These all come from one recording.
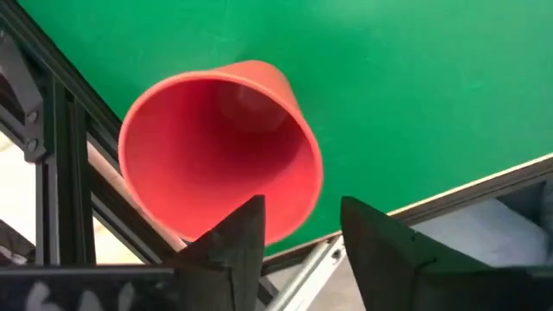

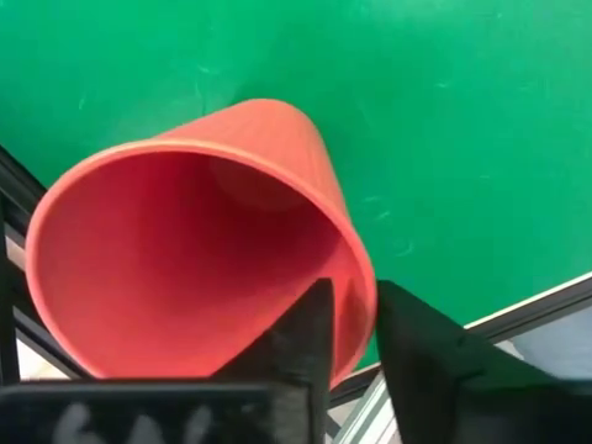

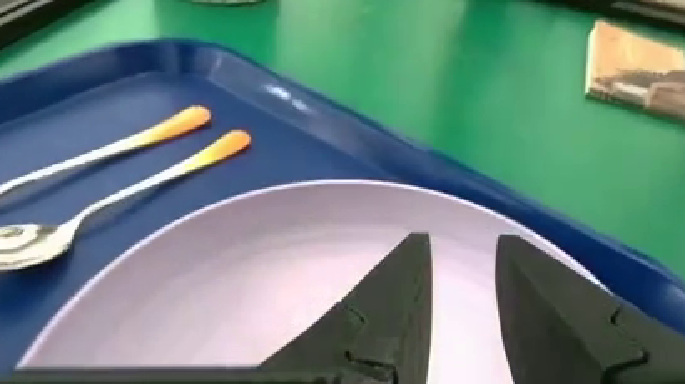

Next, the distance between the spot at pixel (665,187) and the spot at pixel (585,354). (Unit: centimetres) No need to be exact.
About 39 centimeters.
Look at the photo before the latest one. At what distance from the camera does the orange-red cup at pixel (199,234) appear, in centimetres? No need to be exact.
About 18 centimeters.
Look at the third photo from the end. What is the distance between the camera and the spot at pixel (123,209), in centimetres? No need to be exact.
About 29 centimeters.
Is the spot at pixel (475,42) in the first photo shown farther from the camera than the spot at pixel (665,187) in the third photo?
No.
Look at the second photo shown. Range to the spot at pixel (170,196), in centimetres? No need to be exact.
About 16 centimeters.
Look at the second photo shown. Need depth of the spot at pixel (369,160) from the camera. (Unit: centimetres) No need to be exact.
About 20 centimeters.
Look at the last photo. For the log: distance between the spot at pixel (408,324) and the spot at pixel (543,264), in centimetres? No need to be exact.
About 3 centimeters.
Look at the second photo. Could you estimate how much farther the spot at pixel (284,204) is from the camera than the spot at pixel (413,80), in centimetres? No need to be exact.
About 3 centimeters.
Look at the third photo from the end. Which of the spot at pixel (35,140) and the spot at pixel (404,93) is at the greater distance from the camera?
The spot at pixel (404,93).
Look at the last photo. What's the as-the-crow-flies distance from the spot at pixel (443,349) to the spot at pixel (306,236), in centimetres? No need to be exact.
About 9 centimeters.
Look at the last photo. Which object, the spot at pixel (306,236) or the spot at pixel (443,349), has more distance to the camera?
The spot at pixel (306,236).
